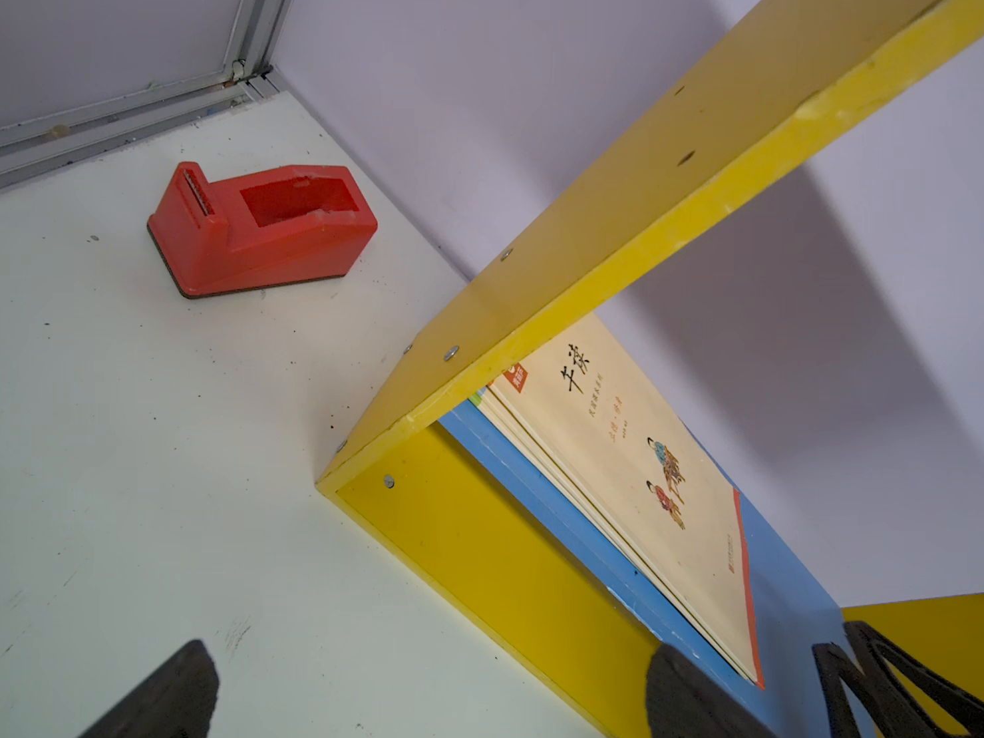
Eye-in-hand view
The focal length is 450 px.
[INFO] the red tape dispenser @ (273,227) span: 157 millimetres
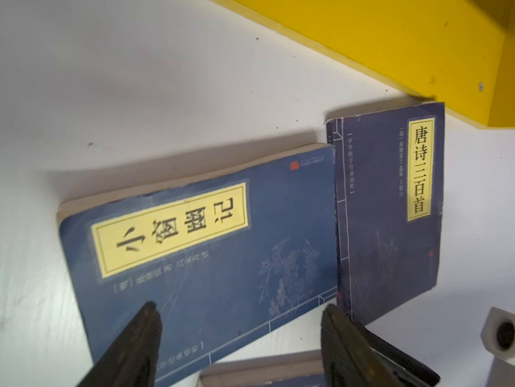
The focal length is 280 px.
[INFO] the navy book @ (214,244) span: 185 millimetres
